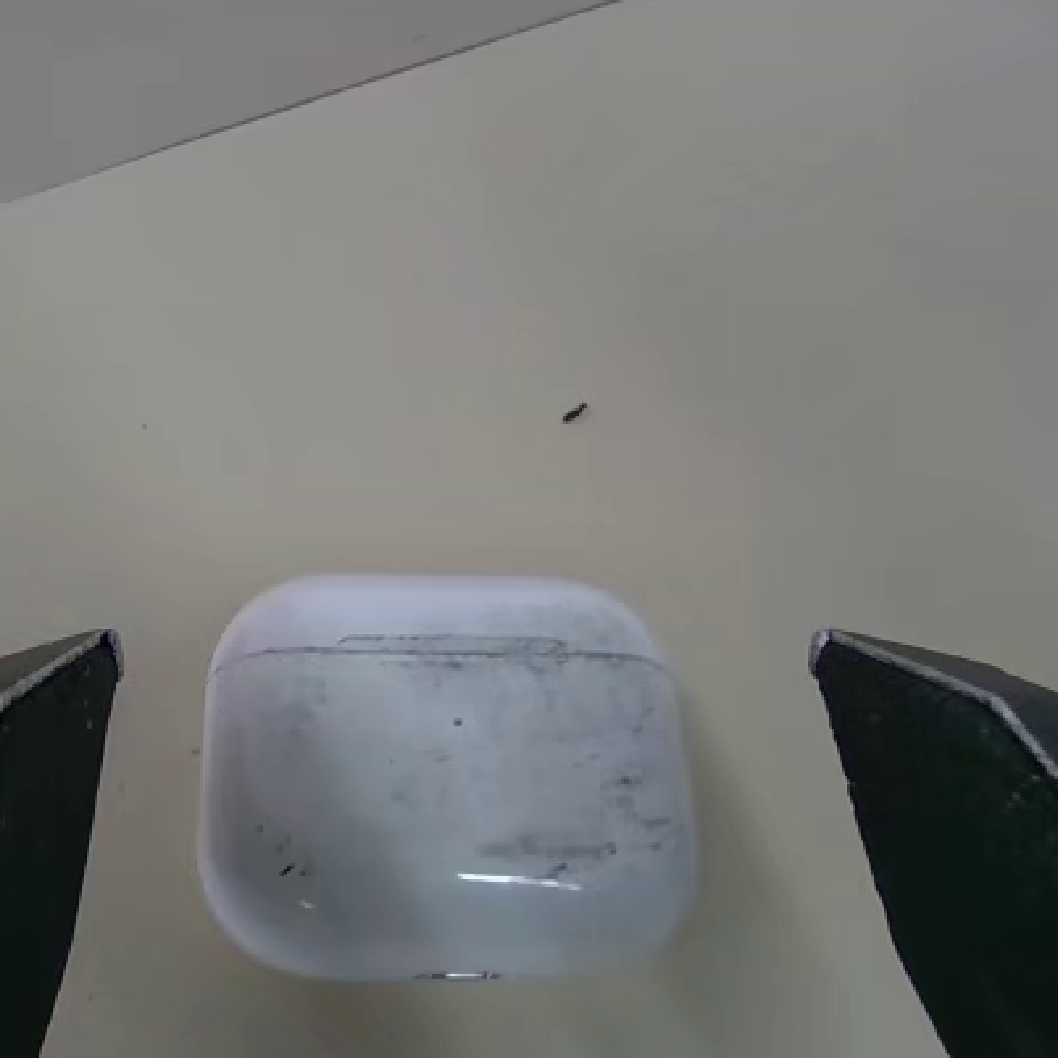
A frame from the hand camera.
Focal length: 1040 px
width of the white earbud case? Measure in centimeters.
About 5.5 cm.
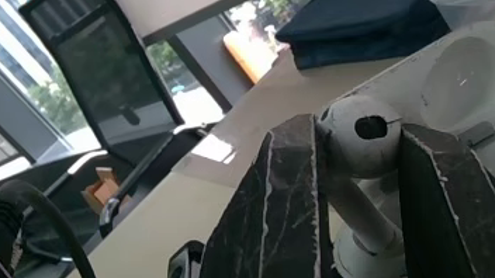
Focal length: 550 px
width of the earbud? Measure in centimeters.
About 1.2 cm.
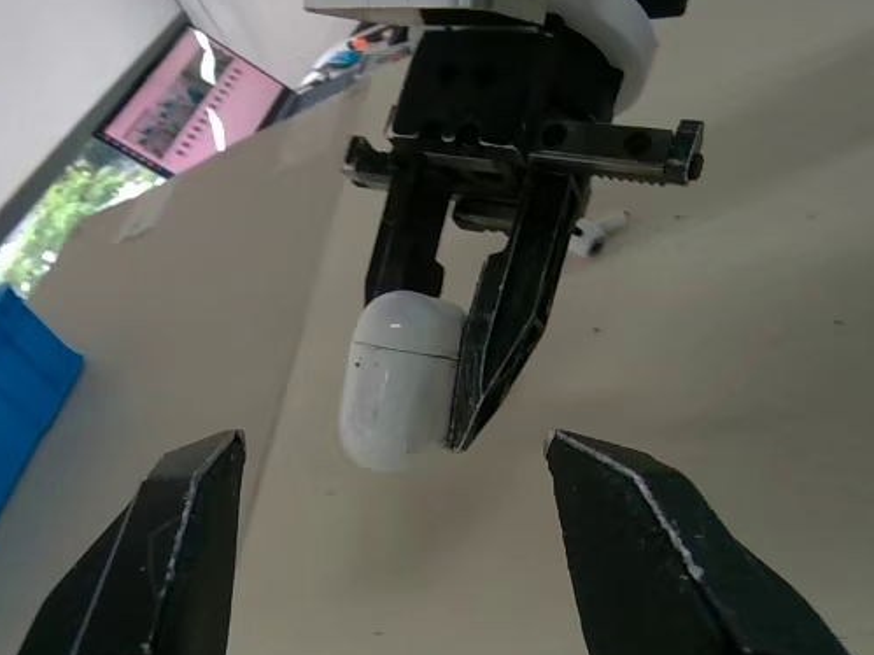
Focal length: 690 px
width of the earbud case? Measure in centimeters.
About 3.0 cm.
